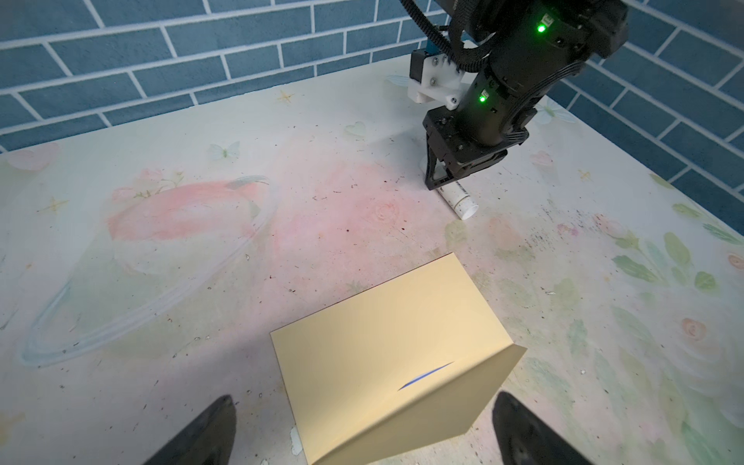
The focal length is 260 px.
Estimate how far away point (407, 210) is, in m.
0.341
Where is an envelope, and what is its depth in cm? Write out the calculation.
Location: (383, 342)
Opposite edges: (293, 415), (501, 323)
Span in pixels = √((501 - 293)² + (415 - 323)²) = 227 px
Actual span ≈ 22.2 cm
Depth = focal length × actual span / span in pixels = 260 × 22.2 / 227 = 25.4 cm
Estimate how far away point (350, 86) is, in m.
0.468
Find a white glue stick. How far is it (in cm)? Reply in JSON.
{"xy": [458, 202], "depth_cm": 33.3}
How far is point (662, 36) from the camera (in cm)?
40.8
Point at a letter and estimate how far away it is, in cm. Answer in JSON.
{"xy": [425, 376], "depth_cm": 24.8}
